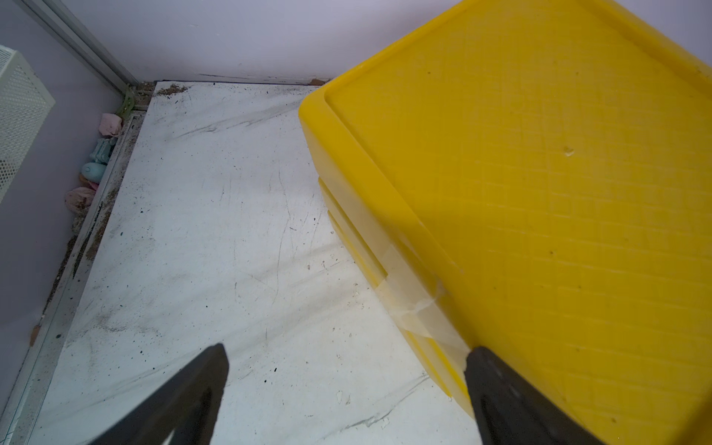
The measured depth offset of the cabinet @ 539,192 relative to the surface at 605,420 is 2.6cm.
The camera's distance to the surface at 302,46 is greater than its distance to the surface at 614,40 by 23.4cm.
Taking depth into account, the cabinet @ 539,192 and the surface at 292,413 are 31.2cm apart.
